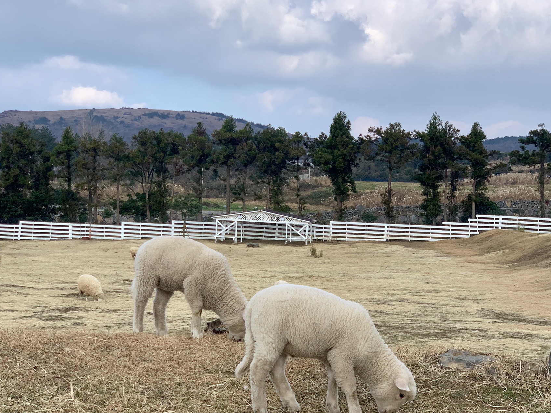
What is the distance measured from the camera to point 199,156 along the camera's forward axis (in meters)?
44.3

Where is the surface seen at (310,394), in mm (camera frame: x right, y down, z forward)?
(342, 1864, 5670)

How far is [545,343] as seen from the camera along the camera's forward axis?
26.9ft

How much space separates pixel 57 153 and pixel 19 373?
39.0m

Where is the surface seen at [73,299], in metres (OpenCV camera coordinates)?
(-4.35, 2.00, 12.48)

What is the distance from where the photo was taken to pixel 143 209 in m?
41.7

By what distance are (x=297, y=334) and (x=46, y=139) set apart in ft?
236

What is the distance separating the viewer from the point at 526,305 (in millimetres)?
12828

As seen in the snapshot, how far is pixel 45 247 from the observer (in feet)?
99.3

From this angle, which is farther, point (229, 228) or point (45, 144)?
point (45, 144)

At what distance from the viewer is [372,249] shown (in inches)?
1167

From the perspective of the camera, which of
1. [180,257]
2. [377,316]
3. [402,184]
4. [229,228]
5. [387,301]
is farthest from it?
[402,184]

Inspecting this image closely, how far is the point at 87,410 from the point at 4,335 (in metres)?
2.65

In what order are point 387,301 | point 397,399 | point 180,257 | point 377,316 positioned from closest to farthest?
point 397,399
point 180,257
point 377,316
point 387,301

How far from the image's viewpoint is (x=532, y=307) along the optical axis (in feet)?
40.9

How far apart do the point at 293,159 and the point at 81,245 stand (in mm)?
19696

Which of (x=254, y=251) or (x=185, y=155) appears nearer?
(x=254, y=251)

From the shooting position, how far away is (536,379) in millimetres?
5881

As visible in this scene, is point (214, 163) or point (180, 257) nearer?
point (180, 257)

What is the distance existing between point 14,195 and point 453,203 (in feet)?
102

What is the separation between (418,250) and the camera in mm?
29092

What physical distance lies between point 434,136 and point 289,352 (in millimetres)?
37579

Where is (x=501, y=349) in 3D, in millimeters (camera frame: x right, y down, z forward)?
(3098, 1958, 7804)
